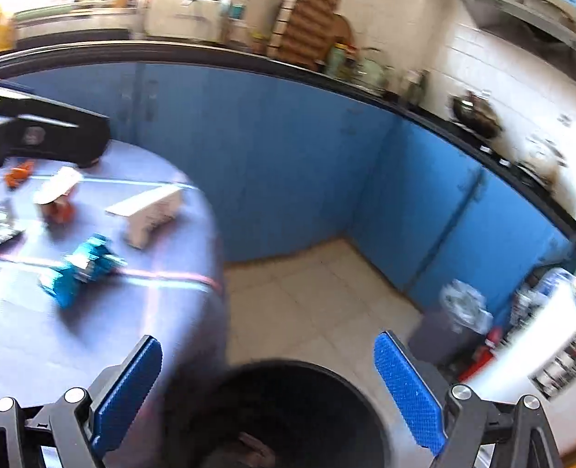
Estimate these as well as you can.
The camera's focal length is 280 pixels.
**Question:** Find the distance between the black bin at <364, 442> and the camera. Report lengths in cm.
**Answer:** 24.9

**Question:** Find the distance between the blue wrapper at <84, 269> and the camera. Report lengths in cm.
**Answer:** 17.7

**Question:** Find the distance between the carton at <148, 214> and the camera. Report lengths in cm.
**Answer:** 26.0

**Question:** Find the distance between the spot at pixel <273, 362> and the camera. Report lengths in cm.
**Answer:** 27.3

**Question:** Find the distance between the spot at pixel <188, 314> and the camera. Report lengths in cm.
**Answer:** 20.9

